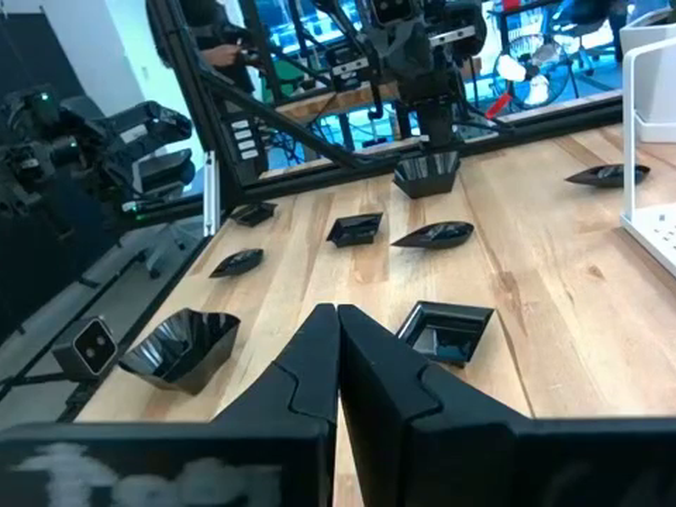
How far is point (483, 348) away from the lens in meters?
0.343

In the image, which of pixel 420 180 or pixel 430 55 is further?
pixel 420 180

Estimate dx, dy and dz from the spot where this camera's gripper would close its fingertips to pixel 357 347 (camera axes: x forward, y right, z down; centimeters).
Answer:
(-2.6, 0.2, -0.1)

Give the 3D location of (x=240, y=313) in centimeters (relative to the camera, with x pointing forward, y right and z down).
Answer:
(47.5, -10.3, 6.3)

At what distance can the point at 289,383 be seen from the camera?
6.7 centimetres

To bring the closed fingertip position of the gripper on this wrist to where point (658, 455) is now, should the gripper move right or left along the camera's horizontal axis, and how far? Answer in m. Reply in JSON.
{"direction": "right", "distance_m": 0.024}

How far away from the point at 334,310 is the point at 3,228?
3168 millimetres

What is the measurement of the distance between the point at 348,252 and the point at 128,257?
331.1 centimetres

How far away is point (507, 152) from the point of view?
2.291ft

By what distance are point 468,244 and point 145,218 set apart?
24.49 inches

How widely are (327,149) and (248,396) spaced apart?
707 millimetres

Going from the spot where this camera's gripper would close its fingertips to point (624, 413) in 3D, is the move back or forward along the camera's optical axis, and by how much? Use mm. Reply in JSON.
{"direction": "forward", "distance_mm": 159}

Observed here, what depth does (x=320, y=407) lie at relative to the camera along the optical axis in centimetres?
6.1

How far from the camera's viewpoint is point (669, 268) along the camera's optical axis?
1.215 feet

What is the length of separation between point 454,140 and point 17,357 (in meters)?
2.699

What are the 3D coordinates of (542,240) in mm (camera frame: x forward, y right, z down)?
(457, 196, -13)

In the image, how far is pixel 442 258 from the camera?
47.1cm

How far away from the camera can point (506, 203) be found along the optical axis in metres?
0.548

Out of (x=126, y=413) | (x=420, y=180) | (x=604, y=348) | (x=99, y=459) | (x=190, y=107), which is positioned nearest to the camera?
(x=99, y=459)

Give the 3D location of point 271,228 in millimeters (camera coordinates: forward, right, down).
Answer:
(669, -99, -36)

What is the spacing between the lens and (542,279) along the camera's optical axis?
399mm

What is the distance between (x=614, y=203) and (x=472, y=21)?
24.3 cm

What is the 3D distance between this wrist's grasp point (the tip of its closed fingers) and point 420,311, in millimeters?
278

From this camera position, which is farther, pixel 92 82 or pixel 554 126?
pixel 92 82

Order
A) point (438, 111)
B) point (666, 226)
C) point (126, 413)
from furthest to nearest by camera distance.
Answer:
point (438, 111) > point (666, 226) > point (126, 413)

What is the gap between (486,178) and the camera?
2.082ft

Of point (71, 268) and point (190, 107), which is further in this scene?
point (71, 268)
